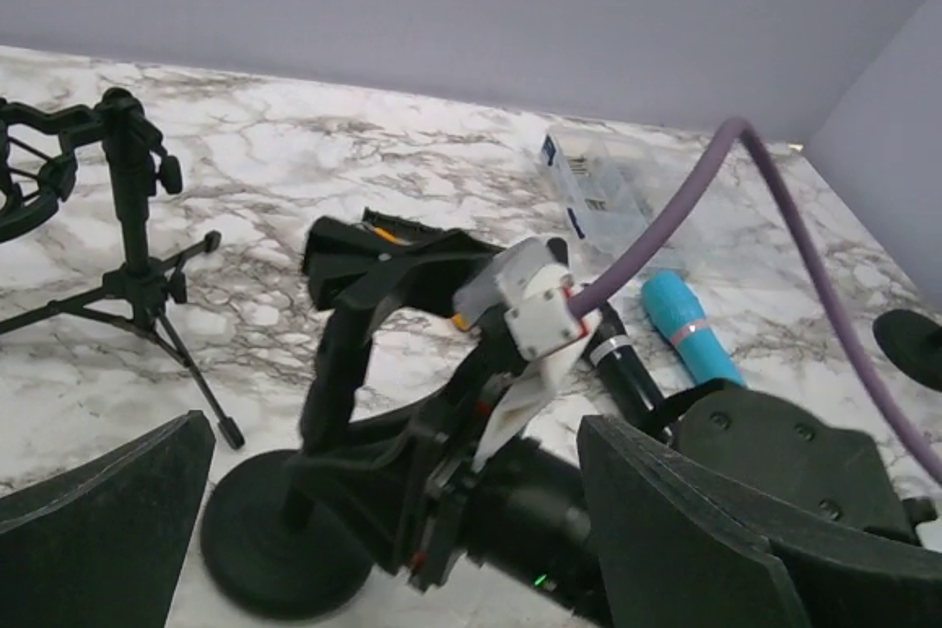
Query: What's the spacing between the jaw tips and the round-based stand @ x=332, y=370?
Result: It's 11.9 centimetres.
